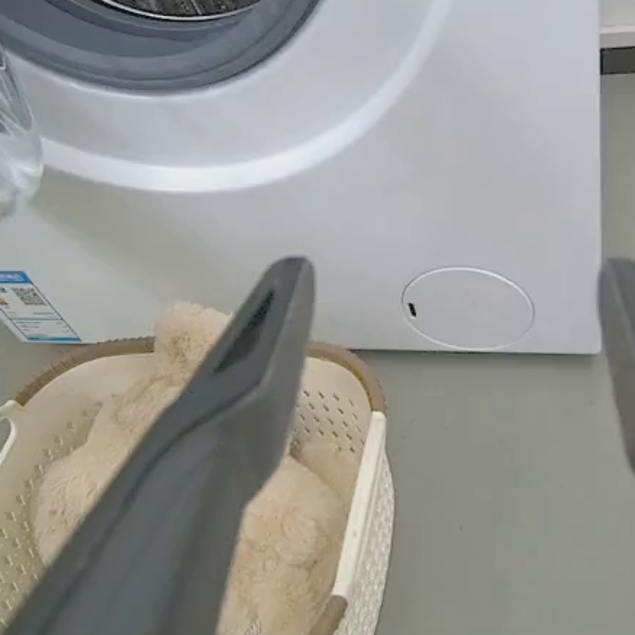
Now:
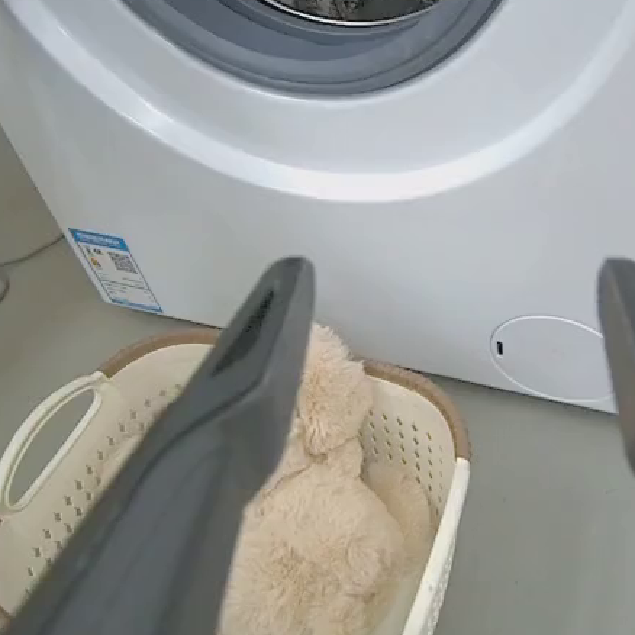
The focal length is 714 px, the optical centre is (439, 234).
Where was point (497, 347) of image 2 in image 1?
[410, 308]
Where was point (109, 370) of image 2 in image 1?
[22, 398]
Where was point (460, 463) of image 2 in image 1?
[375, 416]
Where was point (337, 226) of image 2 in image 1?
[225, 216]
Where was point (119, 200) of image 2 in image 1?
[12, 232]
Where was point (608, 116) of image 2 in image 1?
[454, 60]
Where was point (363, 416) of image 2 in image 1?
hidden
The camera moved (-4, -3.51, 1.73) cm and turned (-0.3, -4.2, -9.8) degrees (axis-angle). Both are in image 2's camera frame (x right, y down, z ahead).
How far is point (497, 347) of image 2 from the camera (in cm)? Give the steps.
Same point in image 1: (410, 308)
Lens distortion: small
With the camera's turn undone = (410, 308) rotated by (0.3, 4.2, 9.8) degrees = (450, 303)
Disparity in x = 450 − 497 = -47 px
Pixels from centre = 450 − 439 = 11 px
Depth = (focal length × move right − pixels from centre × move ahead) ÷ disparity = (714 × (-4) − 11 × 1.73) ÷ (-47) = (-2856 − 19.03) ÷ (-47) = -2875.03 ÷ (-47) = 61.2 cm
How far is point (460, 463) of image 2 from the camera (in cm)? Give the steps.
Same point in image 1: (375, 416)
Lens distortion: small
With the camera's turn undone = (375, 416) rotated by (0.3, 4.2, 9.8) degrees = (398, 402)
Disparity in x = 398 − 460 = -62 px
Pixels from centre = 398 − 439 = -41 px
Depth = (focal length × move right − pixels from centre × move ahead) ÷ disparity = (714 × (-4) − (-41) × 1.73) ÷ (-62) = (-2856 − (-70.93)) ÷ (-62) = -2785.07 ÷ (-62) = 44.9 cm
